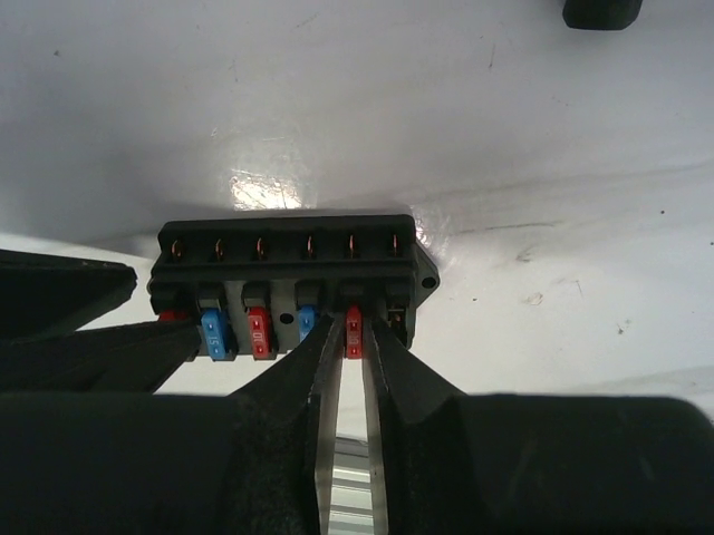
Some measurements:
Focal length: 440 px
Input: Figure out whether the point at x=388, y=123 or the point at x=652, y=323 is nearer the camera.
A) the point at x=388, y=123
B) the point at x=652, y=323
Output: A
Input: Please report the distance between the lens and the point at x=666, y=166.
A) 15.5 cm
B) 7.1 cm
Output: A
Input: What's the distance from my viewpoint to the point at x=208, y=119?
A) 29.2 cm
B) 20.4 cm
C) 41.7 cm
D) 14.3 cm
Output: D
